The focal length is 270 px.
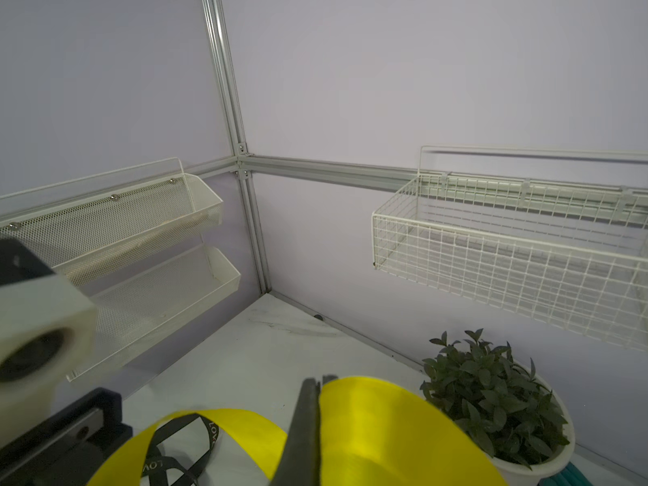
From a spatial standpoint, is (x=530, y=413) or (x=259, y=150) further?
(x=259, y=150)

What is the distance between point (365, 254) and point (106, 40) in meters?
0.618

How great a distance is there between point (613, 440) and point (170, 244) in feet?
2.624

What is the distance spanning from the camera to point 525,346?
0.471 metres

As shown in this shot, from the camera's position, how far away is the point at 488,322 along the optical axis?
0.495 m

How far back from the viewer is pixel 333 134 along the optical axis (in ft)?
1.765

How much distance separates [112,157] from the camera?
515 millimetres

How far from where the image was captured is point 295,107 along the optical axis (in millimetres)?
571

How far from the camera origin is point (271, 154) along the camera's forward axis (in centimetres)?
67.4

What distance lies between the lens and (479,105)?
0.373 metres

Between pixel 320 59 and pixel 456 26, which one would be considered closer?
pixel 456 26

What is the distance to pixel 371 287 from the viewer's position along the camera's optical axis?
2.081 ft

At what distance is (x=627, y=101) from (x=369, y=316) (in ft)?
1.753

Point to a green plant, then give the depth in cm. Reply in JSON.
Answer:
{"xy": [494, 404], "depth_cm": 33.6}

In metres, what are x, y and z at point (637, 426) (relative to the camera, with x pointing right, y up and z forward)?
(0.458, -0.250, 0.415)

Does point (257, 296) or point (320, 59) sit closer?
point (320, 59)

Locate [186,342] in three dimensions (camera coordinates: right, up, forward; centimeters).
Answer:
(-36.8, -24.5, 72.2)

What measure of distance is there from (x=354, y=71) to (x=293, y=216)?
351 mm
